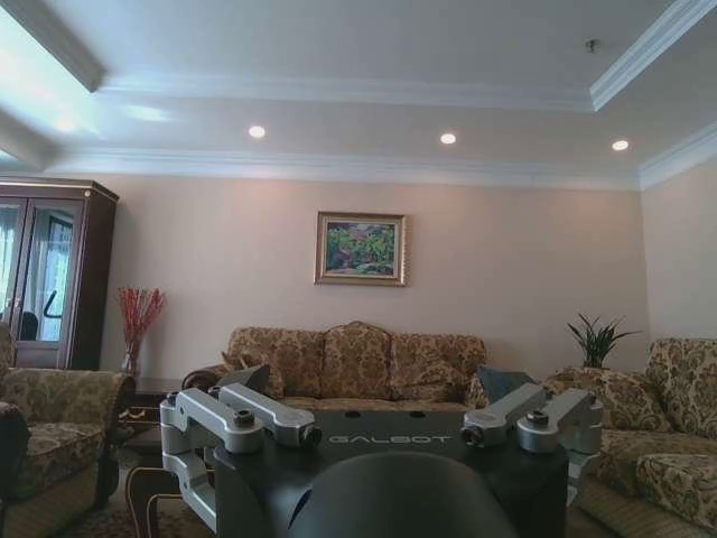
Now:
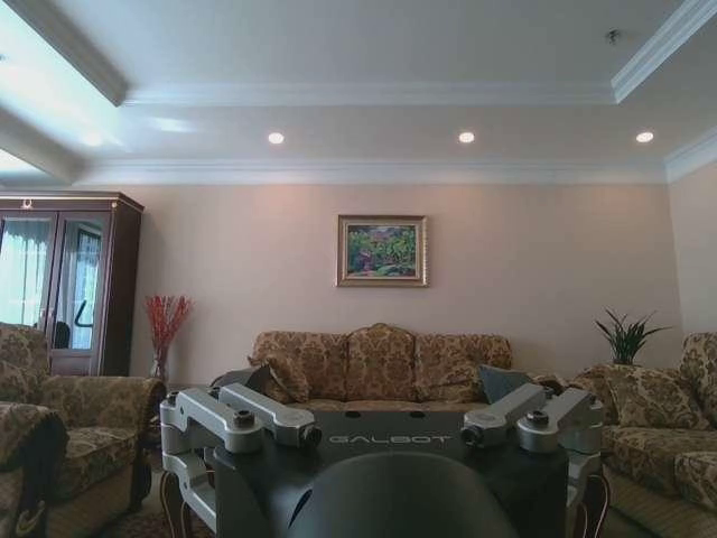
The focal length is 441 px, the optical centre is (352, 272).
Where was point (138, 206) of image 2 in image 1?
[112, 196]
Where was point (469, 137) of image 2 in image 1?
[451, 138]
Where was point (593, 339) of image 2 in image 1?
[564, 341]
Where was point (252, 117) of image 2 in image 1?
[233, 109]
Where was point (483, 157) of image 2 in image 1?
[464, 159]
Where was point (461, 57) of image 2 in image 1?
[444, 59]
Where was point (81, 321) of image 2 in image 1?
[50, 312]
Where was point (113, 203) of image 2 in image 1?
[86, 192]
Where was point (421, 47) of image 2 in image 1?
[405, 47]
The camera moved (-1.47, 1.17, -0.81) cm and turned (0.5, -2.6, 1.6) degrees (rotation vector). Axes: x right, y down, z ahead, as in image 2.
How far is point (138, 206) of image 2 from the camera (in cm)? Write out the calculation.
Match in image 1: (112, 196)
Lens distortion: small
Corrected for the turn = (112, 196) rotated by (-0.5, 2.6, -1.6) degrees = (136, 208)
Disparity in x = 136 - 138 = -2 px, too small to triangulate
Estimated depth: about 388.9 cm
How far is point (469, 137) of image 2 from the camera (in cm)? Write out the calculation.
Match in image 1: (451, 138)
Lens distortion: small
Corrected for the turn = (451, 138) rotated by (-0.5, 2.6, -1.6) degrees = (468, 138)
Disparity in x = 468 - 469 = -1 px, too small to triangulate
Estimated depth: about 354.8 cm
